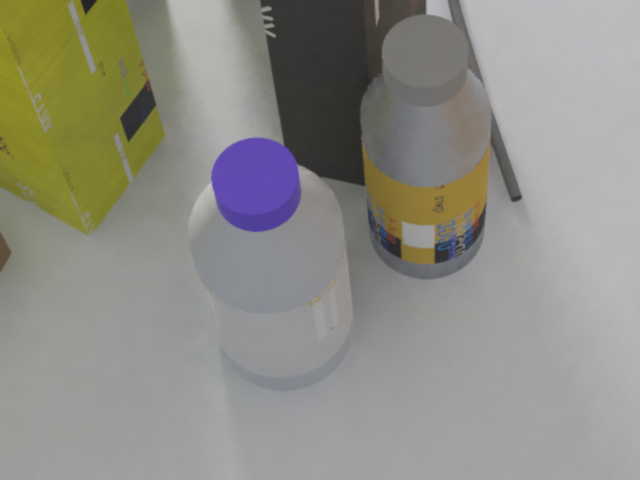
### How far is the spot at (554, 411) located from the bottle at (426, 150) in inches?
5.1

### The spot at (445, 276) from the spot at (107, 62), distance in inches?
6.5

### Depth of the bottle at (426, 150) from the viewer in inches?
23.7

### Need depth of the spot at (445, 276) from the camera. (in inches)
27.3

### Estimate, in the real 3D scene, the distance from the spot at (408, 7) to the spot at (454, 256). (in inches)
4.1

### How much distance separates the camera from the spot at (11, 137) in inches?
26.0

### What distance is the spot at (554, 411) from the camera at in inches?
26.2

